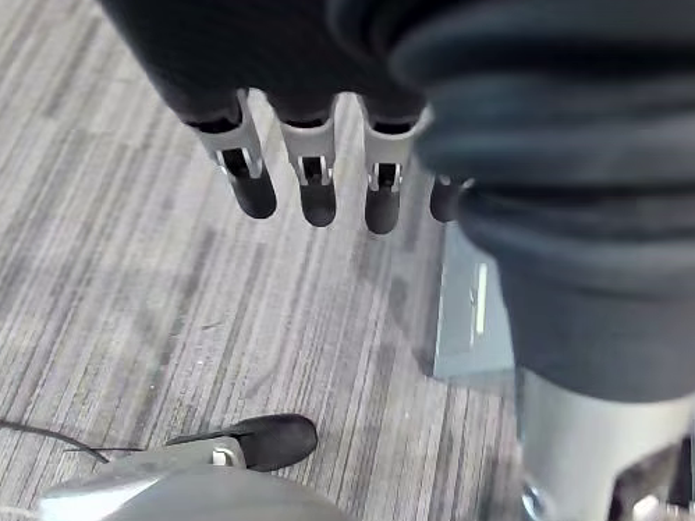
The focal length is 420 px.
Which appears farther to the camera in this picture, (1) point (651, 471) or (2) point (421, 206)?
(2) point (421, 206)

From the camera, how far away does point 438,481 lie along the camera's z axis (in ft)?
1.80

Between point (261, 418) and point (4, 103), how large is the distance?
0.52 metres

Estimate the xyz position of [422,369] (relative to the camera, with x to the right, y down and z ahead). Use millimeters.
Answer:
(108, 159, 590)

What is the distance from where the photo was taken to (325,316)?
1.910 ft

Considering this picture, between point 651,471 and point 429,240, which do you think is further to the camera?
point 429,240

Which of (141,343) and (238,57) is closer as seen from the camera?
(238,57)

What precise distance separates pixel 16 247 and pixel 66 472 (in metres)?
0.28

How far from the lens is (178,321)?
0.55m

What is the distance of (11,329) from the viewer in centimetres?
51.9

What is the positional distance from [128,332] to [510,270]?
22.17 inches

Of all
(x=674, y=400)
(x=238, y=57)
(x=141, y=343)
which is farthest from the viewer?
(x=141, y=343)

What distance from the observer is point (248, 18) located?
74 mm

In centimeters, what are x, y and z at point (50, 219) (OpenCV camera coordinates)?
(-36.7, -4.8, 56.1)

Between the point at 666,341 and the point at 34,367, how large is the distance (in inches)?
24.46

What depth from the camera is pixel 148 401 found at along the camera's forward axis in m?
0.52

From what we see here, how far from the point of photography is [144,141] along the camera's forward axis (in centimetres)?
60.6

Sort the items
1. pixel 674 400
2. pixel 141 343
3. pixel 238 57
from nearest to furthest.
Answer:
pixel 674 400 < pixel 238 57 < pixel 141 343

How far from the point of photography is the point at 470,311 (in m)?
0.63

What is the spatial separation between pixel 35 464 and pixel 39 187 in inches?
13.11

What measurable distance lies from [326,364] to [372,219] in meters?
0.41

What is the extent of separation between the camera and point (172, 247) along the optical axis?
57.1 centimetres

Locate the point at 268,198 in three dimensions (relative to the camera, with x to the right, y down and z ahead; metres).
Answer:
(-0.031, -0.024, 0.172)
